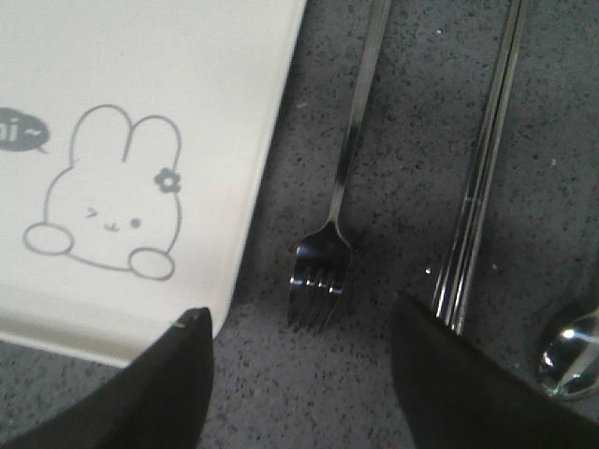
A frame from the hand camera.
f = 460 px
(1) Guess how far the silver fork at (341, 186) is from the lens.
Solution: 8.5 inches
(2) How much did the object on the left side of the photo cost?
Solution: The photo doesn't show its price, so I can't tell.
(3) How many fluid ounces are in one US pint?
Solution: 16 fluid ounces
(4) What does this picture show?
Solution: A white tray-like object with a winking bunny drawing lies on a dark speckled surface beside a metal fork, two thin metal sticks and a partly visible spoon, with the blurry dark tips of a gripper at the bottom.
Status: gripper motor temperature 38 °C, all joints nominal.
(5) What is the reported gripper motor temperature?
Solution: 38 °C
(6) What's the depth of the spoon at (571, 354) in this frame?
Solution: 8.7 inches
